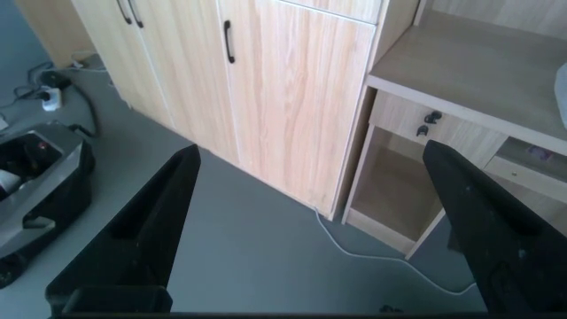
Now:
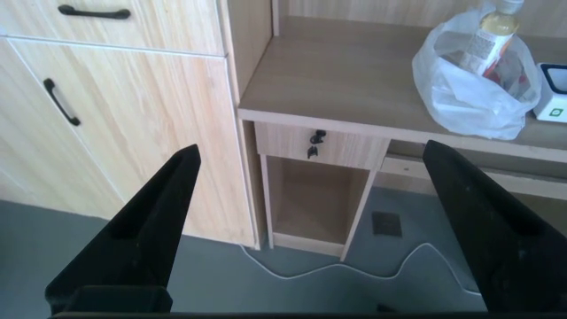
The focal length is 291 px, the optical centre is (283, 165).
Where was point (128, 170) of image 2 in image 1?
[253, 112]
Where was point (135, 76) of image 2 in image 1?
[293, 29]
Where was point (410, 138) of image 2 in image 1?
[531, 140]
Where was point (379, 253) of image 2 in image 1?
[448, 267]
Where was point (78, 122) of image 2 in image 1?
[233, 61]
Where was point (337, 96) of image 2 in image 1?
[464, 85]
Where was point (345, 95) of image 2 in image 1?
[473, 86]
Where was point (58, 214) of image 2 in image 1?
[180, 139]
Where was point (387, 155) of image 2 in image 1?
[498, 154]
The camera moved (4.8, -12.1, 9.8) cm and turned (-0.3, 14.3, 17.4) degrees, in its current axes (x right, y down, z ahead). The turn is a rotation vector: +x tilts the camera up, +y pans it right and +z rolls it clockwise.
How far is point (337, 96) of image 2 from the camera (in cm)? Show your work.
Match in image 1: (464, 85)
Lens distortion: small
With the camera's turn undone = (464, 85) rotated by (0.3, -14.3, -17.4) degrees = (348, 56)
Shift in y = 56 − 96 = -40 px
Pixels from centre = 56 − 165 = -109 px
Depth = (focal length × move down − pixels from centre × move ahead) ÷ shift = (291 × (-12.1) − (-109) × 9.8) ÷ (-40) = (-3521.1 − (-1068.2)) ÷ (-40) = -2452.9 ÷ (-40) = 61.3 cm
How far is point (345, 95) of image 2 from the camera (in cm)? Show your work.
Match in image 1: (473, 86)
Lens distortion: small
With the camera's turn undone = (473, 86) rotated by (0.3, -14.3, -17.4) degrees = (356, 55)
Shift in y = 55 − 95 = -40 px
Pixels from centre = 55 − 165 = -110 px
Depth = (focal length × move down − pixels from centre × move ahead) ÷ shift = (291 × (-12.1) − (-110) × 9.8) ÷ (-40) = (-3521.1 − (-1078)) ÷ (-40) = -2443.1 ÷ (-40) = 61.1 cm
